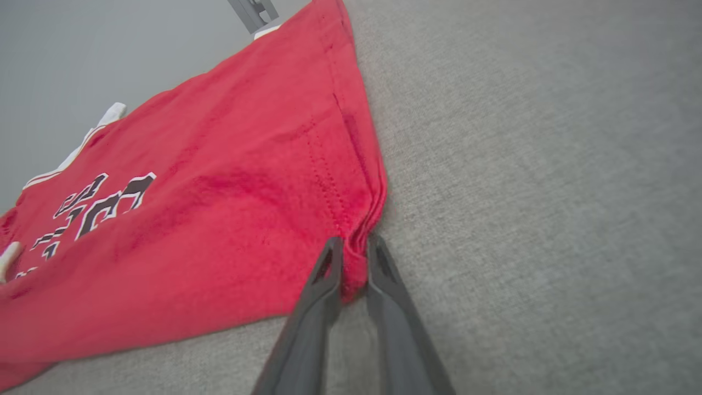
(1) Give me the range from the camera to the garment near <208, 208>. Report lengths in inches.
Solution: around 5.0 inches
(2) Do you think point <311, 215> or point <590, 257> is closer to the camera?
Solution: point <590, 257>
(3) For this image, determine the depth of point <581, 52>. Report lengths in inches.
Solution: around 4.0 inches
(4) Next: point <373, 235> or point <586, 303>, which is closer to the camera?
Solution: point <586, 303>
